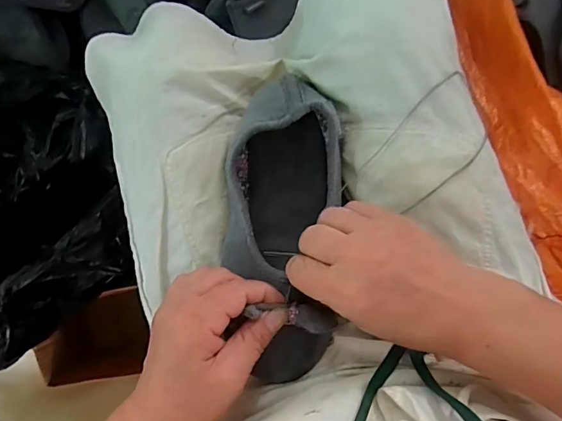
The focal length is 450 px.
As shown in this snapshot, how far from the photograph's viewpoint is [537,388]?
25.5 cm

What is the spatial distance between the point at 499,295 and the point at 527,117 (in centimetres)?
36.8

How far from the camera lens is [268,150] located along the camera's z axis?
0.376m

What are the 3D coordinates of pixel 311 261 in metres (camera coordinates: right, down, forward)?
(0.020, 0.033, 0.283)

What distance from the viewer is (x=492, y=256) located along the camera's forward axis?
341 mm

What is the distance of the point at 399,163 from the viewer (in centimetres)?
33.6

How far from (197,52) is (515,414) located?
37.6 cm

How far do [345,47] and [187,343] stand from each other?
0.241 metres

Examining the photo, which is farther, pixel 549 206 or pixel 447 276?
pixel 549 206

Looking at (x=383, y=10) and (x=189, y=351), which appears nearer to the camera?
(x=189, y=351)

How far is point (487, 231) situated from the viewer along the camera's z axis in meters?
0.339

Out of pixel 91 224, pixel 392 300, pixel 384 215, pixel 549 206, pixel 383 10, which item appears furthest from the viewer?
pixel 549 206

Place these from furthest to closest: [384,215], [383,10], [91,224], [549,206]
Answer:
[549,206]
[91,224]
[383,10]
[384,215]

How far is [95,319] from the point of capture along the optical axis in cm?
73.3

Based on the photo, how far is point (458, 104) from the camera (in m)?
0.346

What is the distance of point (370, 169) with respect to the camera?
1.143ft

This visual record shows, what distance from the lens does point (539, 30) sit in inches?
24.37

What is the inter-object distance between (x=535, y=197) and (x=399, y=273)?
0.488 meters

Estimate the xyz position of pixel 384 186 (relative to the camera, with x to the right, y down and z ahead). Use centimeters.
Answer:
(8.0, -1.8, 34.5)

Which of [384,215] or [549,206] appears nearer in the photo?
[384,215]

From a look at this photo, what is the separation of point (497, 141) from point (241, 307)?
46.7 cm

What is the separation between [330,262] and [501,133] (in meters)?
0.427

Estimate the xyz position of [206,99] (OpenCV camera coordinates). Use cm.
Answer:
(-6.1, -9.1, 37.3)
